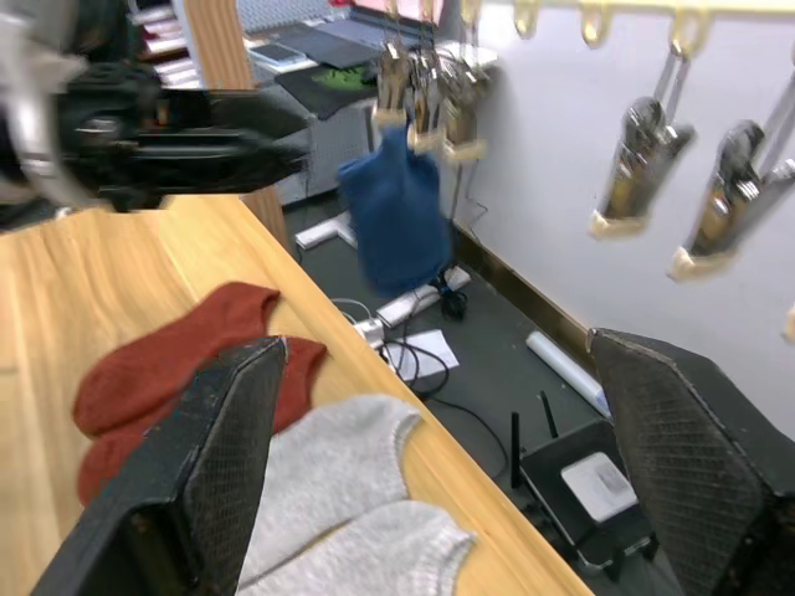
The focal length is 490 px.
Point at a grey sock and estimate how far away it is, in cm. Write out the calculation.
Pixel: (336, 465)
Endpoints: (289, 427), (341, 522)
Span in pixels = √((341 - 289)² + (522 - 427)²) = 108 px
True span ≈ 7.2 cm
Depth = focal length × true span / span in pixels = 490 × 7.2 / 108 = 32.7 cm
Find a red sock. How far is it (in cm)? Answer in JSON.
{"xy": [150, 369], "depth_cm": 37.0}
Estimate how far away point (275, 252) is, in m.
0.49
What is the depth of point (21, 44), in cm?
17.5
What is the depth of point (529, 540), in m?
0.28
